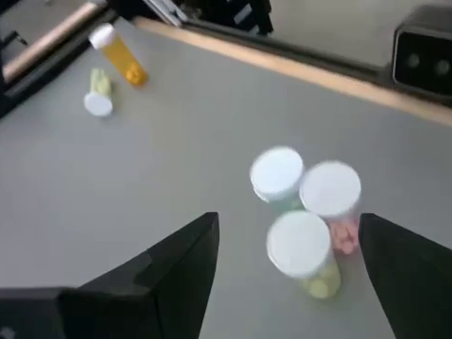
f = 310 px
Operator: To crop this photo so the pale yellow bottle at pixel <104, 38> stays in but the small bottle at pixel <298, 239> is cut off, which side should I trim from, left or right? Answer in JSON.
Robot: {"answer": "right"}
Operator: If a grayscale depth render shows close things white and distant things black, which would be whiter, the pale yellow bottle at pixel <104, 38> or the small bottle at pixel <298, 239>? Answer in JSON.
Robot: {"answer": "the small bottle"}
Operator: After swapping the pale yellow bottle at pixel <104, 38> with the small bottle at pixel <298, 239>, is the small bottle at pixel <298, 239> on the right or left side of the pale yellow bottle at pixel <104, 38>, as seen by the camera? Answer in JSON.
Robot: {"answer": "left"}
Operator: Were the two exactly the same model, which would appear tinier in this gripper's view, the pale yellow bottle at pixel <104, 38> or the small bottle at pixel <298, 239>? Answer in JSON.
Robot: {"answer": "the pale yellow bottle"}
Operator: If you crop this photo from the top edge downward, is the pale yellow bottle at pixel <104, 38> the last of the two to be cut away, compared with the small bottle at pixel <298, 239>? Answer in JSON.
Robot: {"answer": "no"}
